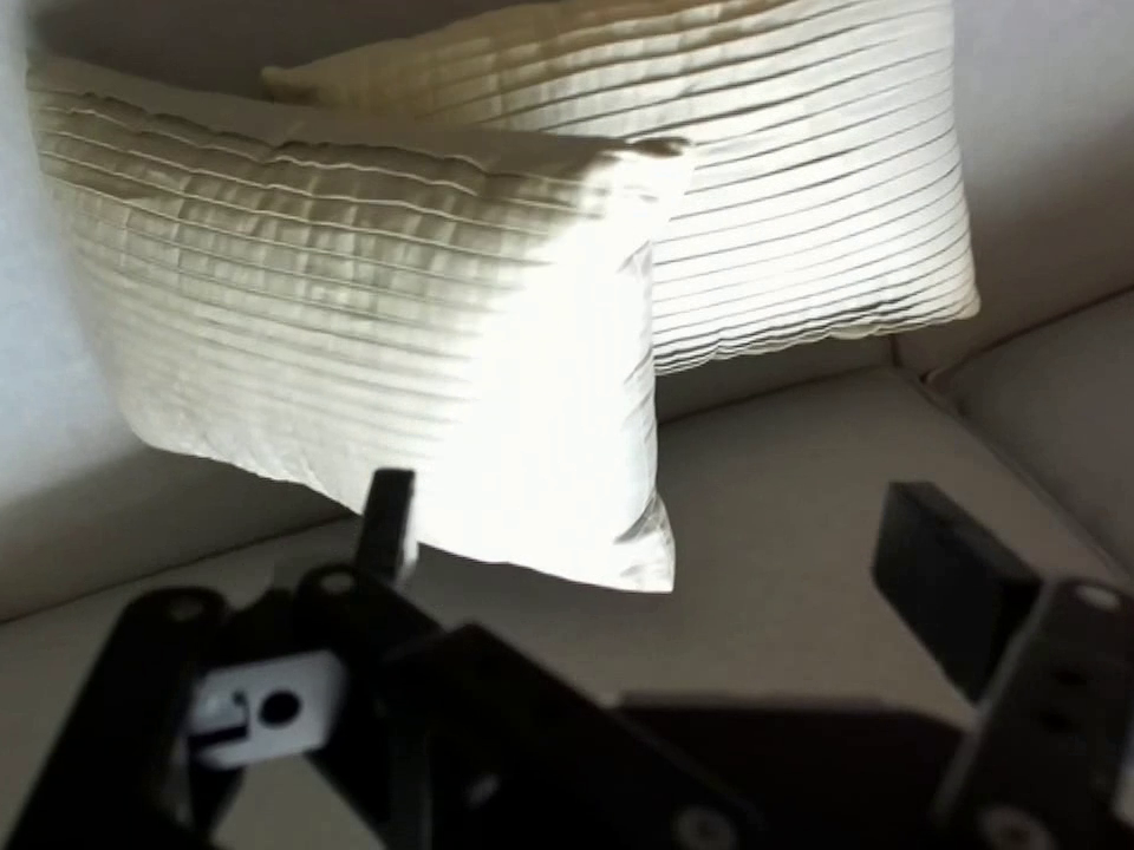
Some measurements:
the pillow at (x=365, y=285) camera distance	41 cm
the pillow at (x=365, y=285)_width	21 cm
